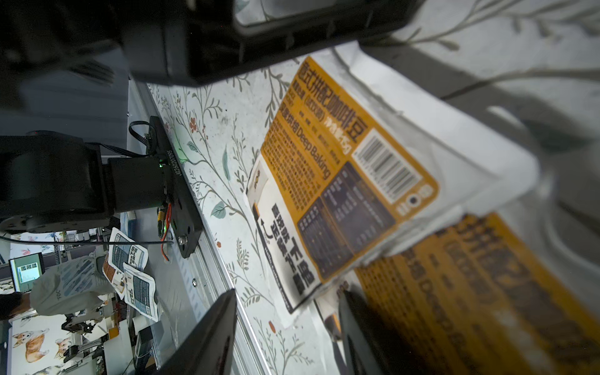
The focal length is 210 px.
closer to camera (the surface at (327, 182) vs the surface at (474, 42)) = the surface at (474, 42)
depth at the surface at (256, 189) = 5.7in
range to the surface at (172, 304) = 13.9in
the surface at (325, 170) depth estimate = 3.7in
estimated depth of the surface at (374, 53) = 3.2in
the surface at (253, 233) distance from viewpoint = 6.4in
